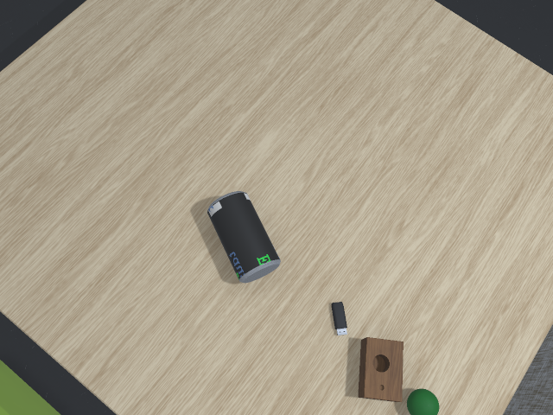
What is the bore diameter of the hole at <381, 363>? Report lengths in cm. ~2.3 cm.
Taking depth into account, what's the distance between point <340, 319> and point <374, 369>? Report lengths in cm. ~8.5 cm.
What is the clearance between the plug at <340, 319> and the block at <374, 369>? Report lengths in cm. ~2.3 cm.
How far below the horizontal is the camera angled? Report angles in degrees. ~69 degrees.
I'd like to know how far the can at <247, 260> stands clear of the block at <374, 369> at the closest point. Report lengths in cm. ~15.8 cm.
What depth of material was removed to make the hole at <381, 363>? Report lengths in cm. ~2.2 cm.
